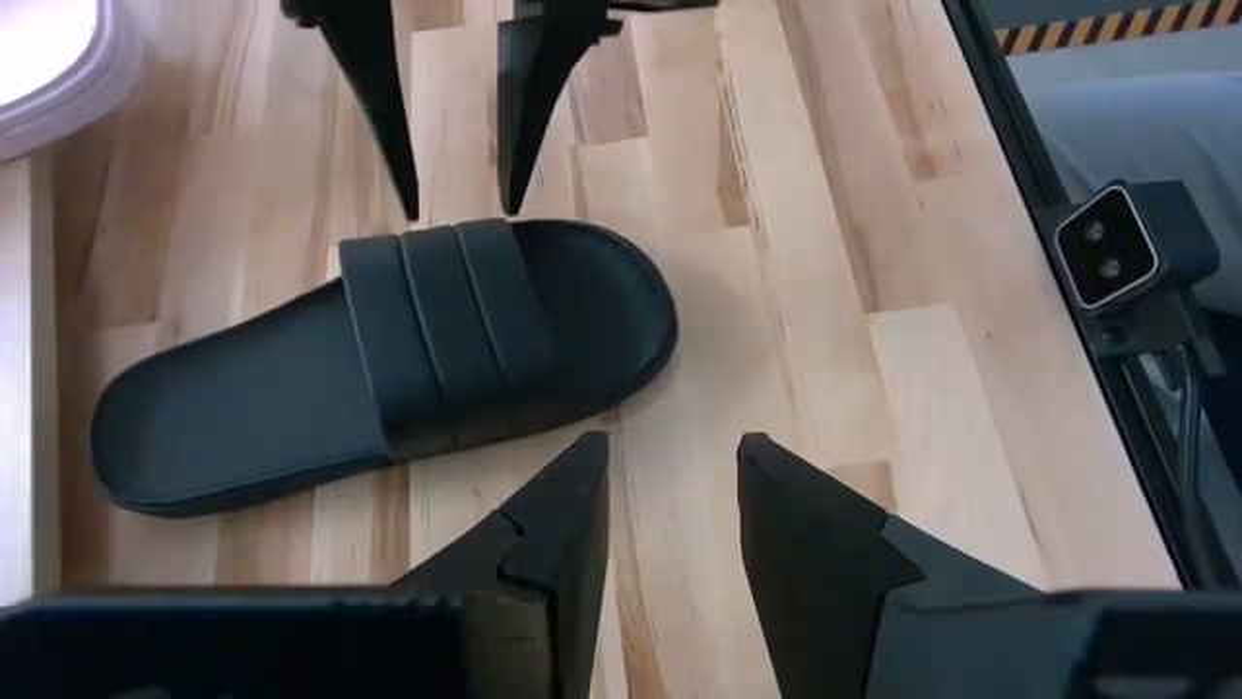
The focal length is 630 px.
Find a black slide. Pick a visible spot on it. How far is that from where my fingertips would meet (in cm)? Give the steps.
Where the fingertips would meet: pixel (683, 465), depth ≈ 11.0 cm
Black slide: pixel (490, 329), depth ≈ 24.8 cm
Forward = object depth - fingertip depth = 24.8 - 11.0 = 13.8 cm
Right of the fingertips ≈ -6.3 cm
Down from the fingertips ≈ -2.9 cm
Straight-line distance = √(forward² + right² + down²) = √(13.8² + (-6.3)² + (-2.9)²) = 15.4 cm
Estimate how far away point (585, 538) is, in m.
0.072
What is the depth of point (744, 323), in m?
0.305
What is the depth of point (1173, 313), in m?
0.253
